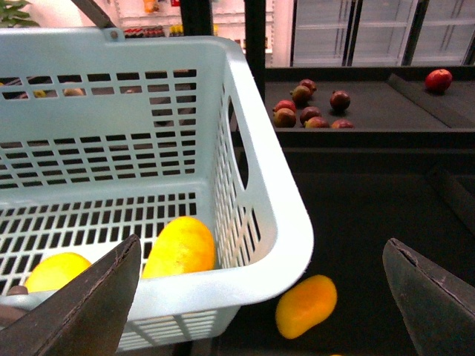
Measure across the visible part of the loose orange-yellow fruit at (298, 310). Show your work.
Real size ≈ 10.1 cm
Endpoints: (276, 325), (335, 286)
Size in the image = √((335 - 276)² + (325 - 286)²) = 71 px
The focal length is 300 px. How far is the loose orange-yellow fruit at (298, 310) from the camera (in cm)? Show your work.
Depth = focal length · real size / size in the image = 300 · 10.1 / 71 = 42.7 cm
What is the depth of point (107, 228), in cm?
35.6
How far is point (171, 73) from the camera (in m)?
0.304
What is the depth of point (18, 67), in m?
0.280
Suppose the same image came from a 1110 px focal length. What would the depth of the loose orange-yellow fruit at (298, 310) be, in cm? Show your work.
Depth = focal length · real size / size in the image = 1110 · 10.1 / 71 = 157.9 cm
